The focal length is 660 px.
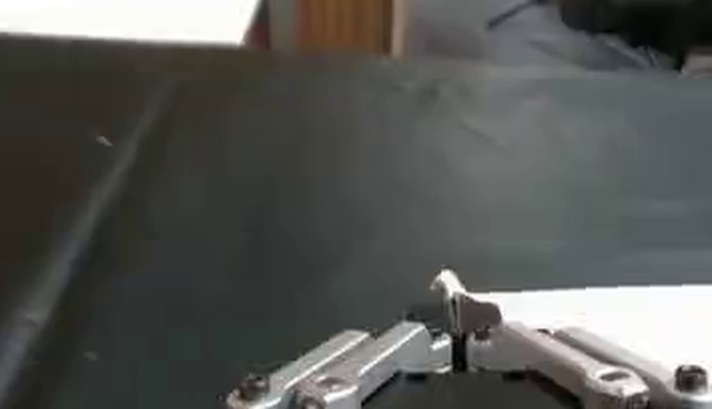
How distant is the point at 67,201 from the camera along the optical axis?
1.090 feet

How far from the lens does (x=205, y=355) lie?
0.876 ft

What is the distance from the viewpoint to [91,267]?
0.988ft

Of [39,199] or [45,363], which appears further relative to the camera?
[39,199]

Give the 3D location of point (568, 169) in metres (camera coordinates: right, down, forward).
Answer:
(0.118, -0.019, 0.356)

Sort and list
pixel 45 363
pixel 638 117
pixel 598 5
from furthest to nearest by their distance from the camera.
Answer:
pixel 598 5 > pixel 638 117 > pixel 45 363

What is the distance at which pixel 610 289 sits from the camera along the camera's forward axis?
0.273 meters

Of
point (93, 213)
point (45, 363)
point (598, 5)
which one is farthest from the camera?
point (598, 5)

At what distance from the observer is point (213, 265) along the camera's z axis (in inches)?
11.92

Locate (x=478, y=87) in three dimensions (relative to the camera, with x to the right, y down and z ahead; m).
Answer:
(0.080, -0.076, 0.419)

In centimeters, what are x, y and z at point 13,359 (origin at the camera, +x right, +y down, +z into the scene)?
(-12.7, 5.7, 26.5)

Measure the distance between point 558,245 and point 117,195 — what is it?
0.216 metres

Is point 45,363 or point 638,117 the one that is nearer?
point 45,363

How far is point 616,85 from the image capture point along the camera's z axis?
16.69 inches

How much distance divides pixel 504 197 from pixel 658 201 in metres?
0.084

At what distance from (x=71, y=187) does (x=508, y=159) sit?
0.742ft

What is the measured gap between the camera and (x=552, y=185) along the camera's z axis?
0.345 metres

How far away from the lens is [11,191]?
1.108 feet

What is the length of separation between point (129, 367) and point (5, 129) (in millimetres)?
186

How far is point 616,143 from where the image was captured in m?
0.376

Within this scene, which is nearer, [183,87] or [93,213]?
[93,213]

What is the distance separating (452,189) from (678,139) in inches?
5.95

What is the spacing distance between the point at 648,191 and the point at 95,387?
0.907 feet
